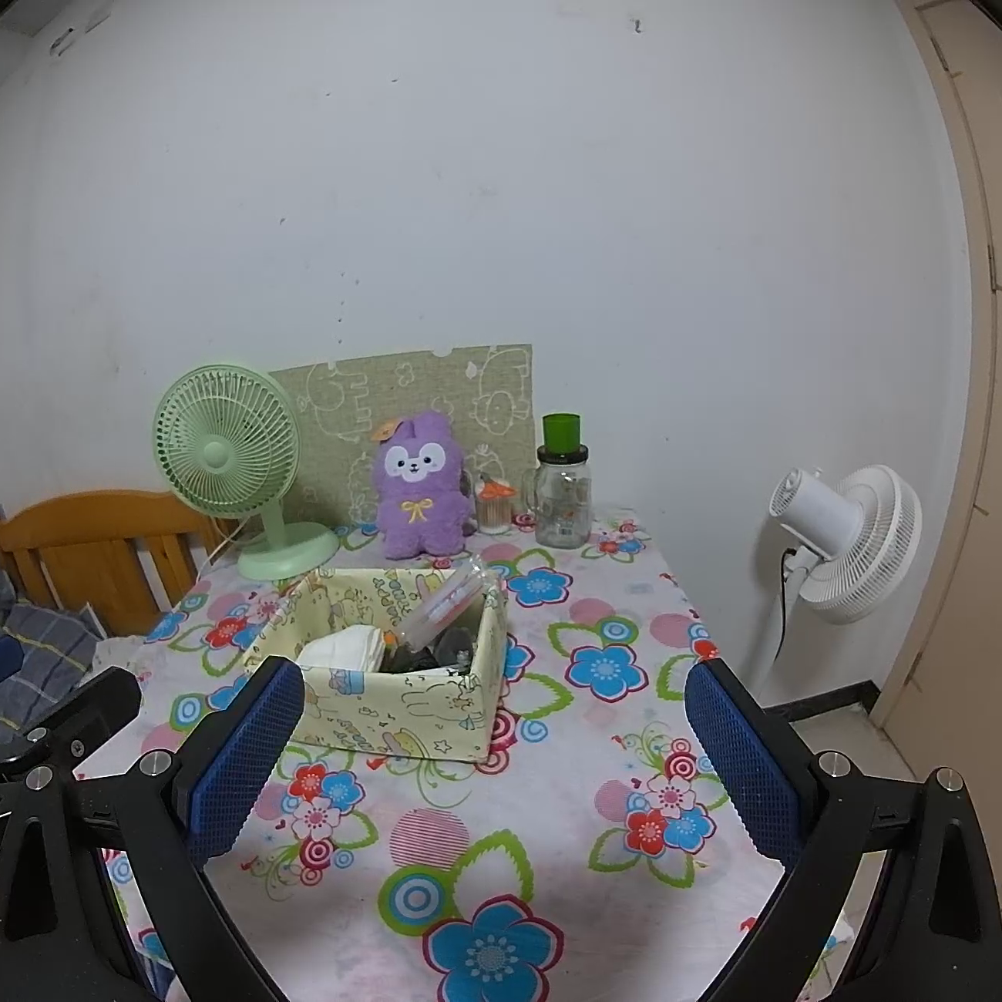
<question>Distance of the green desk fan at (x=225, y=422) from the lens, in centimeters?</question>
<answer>51.2 cm</answer>
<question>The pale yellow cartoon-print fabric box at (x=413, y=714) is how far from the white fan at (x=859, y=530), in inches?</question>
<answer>28.3 in</answer>
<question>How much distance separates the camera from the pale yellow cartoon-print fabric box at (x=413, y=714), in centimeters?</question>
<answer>32.6 cm</answer>
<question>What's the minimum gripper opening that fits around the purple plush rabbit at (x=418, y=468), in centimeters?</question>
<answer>12.6 cm</answer>
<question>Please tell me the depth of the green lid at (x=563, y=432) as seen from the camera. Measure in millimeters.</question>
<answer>616 mm</answer>
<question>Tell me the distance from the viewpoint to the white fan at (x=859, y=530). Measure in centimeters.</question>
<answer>60.3 cm</answer>
